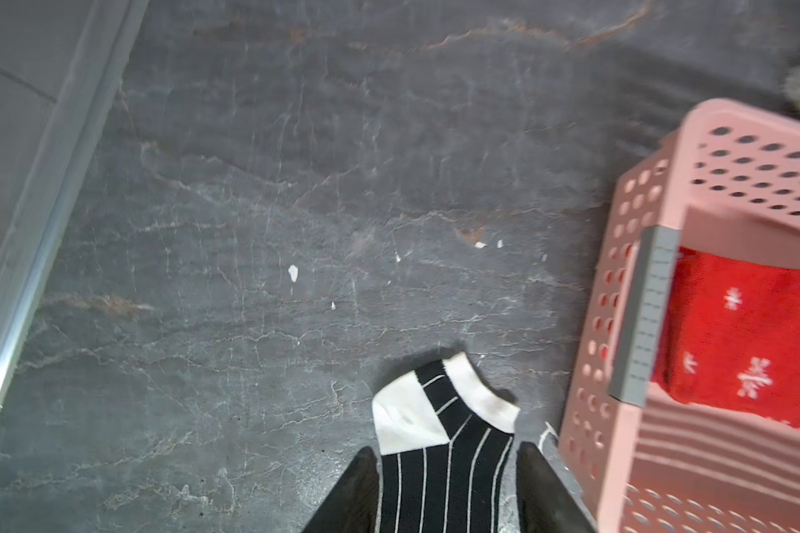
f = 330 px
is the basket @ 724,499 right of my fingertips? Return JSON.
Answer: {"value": true}
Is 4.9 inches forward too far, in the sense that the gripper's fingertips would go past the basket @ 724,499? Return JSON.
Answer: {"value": true}
